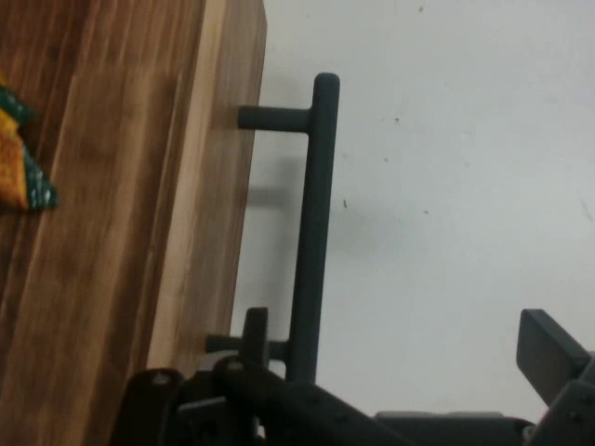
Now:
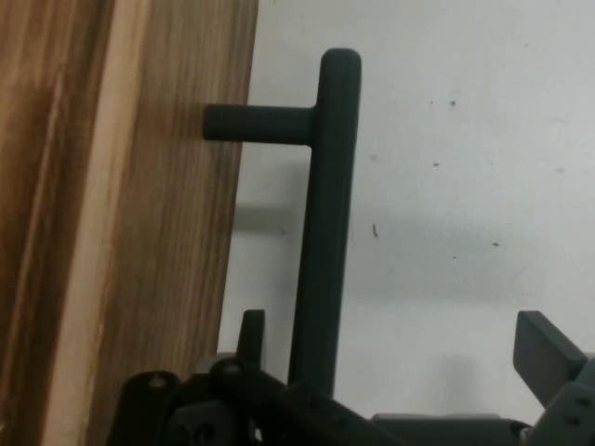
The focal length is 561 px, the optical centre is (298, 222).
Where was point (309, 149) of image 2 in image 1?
[299, 150]
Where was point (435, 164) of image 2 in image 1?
[386, 160]
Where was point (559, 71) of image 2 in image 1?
[467, 101]
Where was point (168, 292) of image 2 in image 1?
[219, 218]
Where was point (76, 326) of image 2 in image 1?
[186, 209]
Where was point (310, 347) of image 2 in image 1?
[309, 253]
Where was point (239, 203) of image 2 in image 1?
[249, 186]
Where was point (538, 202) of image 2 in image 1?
[455, 185]
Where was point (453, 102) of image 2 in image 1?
[397, 119]
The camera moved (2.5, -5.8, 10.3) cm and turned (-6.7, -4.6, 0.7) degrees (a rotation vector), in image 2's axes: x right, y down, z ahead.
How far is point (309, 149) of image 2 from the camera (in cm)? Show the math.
Same point in image 1: (299, 150)
Lens distortion: small
With the camera's turn undone = (299, 150) rotated by (6.7, 4.6, -0.7) degrees = (343, 81)
Parallax in y = 81 - 149 = -68 px
Pixels from centre = 81 - 222 = -141 px
Depth = (focal length * move down - pixels from centre * move ahead) / parallax = (561 * (-5.8) - (-141) * 10.3) / (-68) = (-3253.8 - (-1452.3)) / (-68) = -1801.5 / (-68) = 26.5 cm
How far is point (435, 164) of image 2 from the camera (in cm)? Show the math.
Same point in image 1: (386, 160)
Lens distortion: small
With the camera's turn undone = (386, 160) rotated by (6.7, 4.6, -0.7) degrees = (434, 89)
Parallax in y = 89 - 164 = -75 px
Pixels from centre = 89 - 222 = -133 px
Depth = (focal length * move down - pixels from centre * move ahead) / parallax = (561 * (-5.8) - (-133) * 10.3) / (-75) = (-3253.8 - (-1369.9)) / (-75) = -1883.9 / (-75) = 25.1 cm
